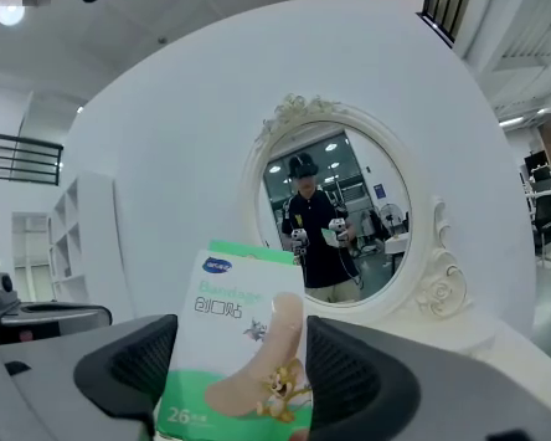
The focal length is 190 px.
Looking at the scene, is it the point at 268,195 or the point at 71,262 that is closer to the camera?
the point at 268,195

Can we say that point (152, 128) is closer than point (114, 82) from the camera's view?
Yes

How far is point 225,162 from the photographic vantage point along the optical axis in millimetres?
734

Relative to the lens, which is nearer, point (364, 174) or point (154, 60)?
point (364, 174)

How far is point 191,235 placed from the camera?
788mm

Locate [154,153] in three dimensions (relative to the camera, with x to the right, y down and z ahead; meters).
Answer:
(-0.697, -0.405, 0.922)

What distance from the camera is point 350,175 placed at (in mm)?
606

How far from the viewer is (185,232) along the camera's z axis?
802 mm

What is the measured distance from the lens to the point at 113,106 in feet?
4.047

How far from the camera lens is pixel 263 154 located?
0.656 meters

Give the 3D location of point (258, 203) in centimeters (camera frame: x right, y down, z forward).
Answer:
(-6.1, -6.5, 69.3)

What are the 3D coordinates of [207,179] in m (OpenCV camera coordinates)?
(-0.288, -0.180, 0.765)

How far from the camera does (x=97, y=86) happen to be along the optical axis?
9.574 feet

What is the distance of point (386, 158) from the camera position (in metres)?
0.559

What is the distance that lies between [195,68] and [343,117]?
34.92 inches

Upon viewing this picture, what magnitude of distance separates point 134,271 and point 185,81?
4.037ft

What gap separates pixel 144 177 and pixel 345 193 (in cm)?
108.2

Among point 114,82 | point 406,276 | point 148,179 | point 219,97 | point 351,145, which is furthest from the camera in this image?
point 114,82

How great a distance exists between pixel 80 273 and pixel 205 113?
1.420 m

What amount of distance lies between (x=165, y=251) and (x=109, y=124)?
4.853 feet

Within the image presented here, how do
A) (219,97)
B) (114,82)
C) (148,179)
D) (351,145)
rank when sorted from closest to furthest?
(351,145)
(219,97)
(148,179)
(114,82)

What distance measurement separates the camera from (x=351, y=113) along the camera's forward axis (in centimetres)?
56.2

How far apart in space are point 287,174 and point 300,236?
226 millimetres
